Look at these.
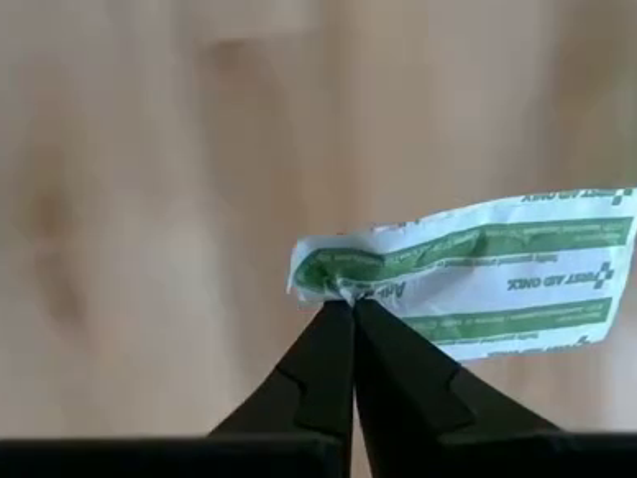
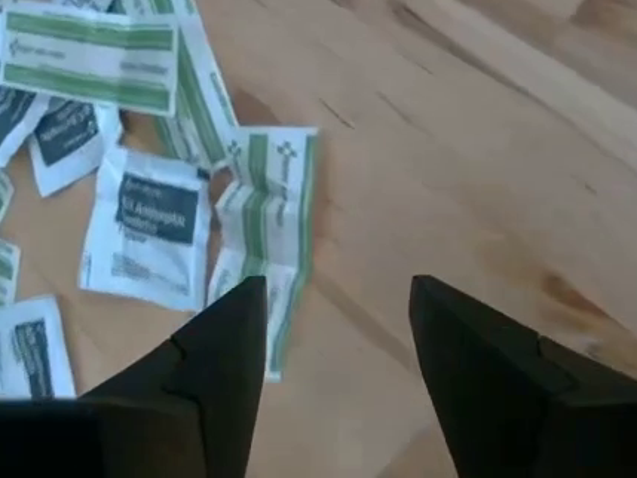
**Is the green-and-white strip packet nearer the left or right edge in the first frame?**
right

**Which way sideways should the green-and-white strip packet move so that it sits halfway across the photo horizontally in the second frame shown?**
right

